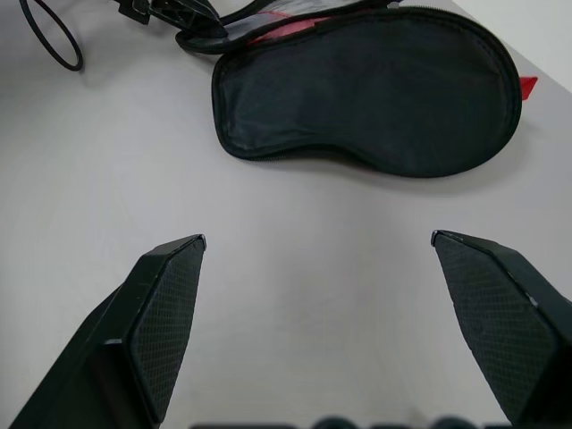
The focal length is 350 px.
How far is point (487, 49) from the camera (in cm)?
30.9
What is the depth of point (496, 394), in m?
0.074
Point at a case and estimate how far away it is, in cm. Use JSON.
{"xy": [375, 89], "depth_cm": 30.5}
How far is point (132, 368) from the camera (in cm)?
6.1
